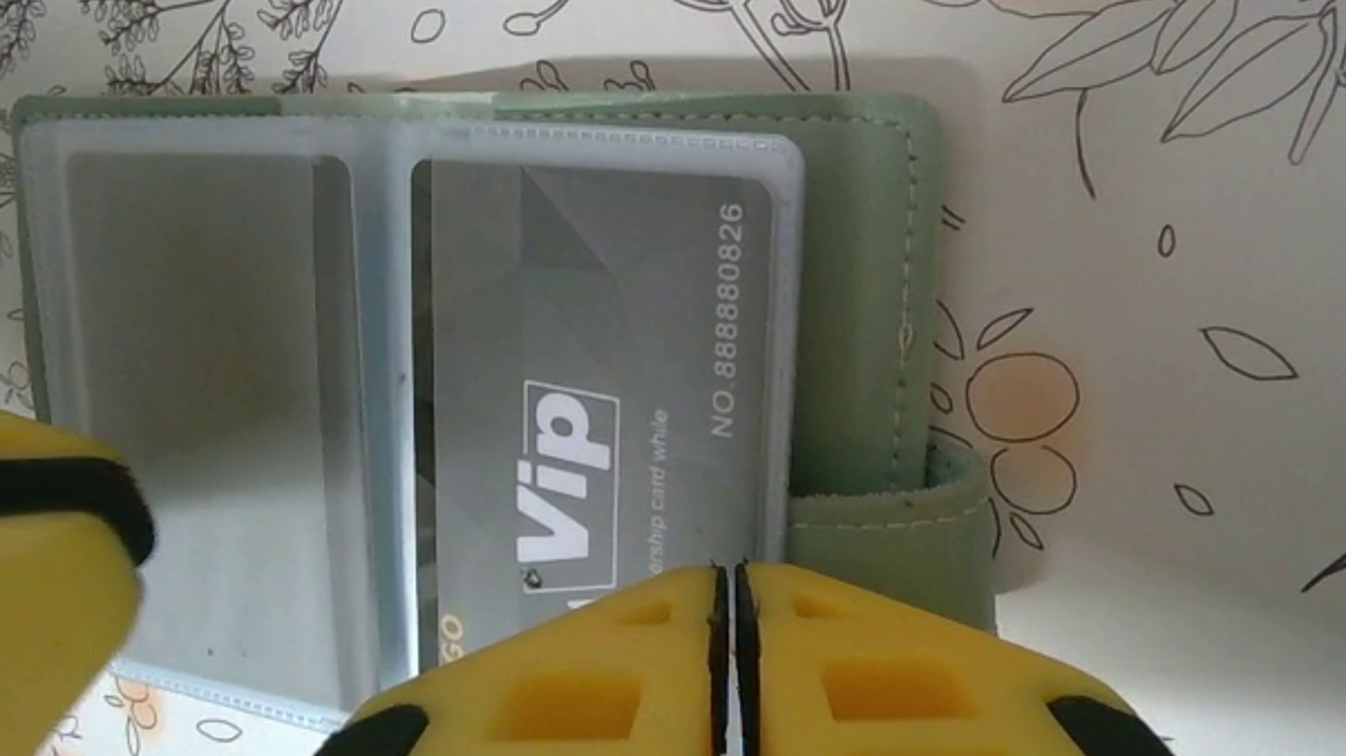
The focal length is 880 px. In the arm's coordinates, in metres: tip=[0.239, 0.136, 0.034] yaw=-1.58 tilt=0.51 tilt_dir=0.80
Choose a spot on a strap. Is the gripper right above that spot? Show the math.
Strap: pixel (917, 546)
Spot straight below the gripper: (763, 567)
Error right in the image ≈ 0.018 m
Error up in the image ≈ 0.003 m
Image right, in the arm's axes = (cos(yaw), sin(yaw)) = (cos(-1.58), sin(-1.58)) = (-0.009, -1.000)
Image up, in the arm's axes = (-sin(yaw), cos(yaw)) = (1.000, -0.009)
Move = error right × image right + error up × image up = 0.018 × (-0.009, -1.000) + 0.003 × (1.000, -0.009) = (0.003, -0.018) m
New position = tip + move = (0.239, 0.136) + (0.003, -0.018) = (0.242, 0.118) m
Distance to move = √(0.003² + (-0.018)²) = 0.018 m
Lined up (within 0.02 m)? 0.018 < 0.02, so yes
